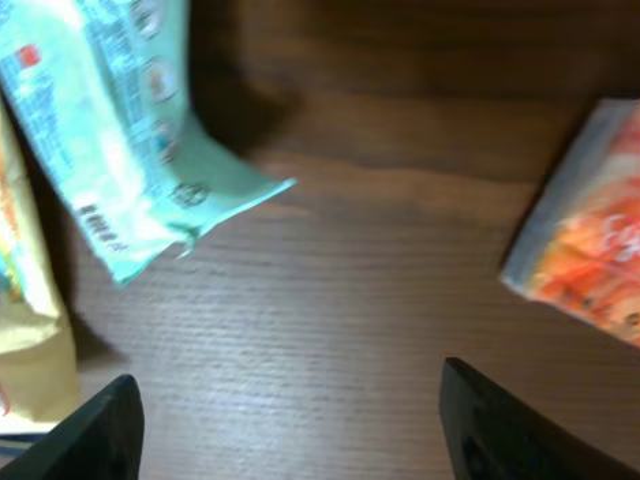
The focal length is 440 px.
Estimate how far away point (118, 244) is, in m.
0.150
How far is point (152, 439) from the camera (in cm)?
20.6
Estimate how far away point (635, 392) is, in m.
0.190
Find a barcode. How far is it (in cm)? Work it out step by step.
Location: (96, 222)
Edges: (83, 206), (119, 251)
Span in pixels = √((119 - 83)² + (251 - 206)²) = 58 px
True span ≈ 1.9 cm
Distance = focal length × true span / span in pixels = 440 × 1.9 / 58 = 14.4 cm
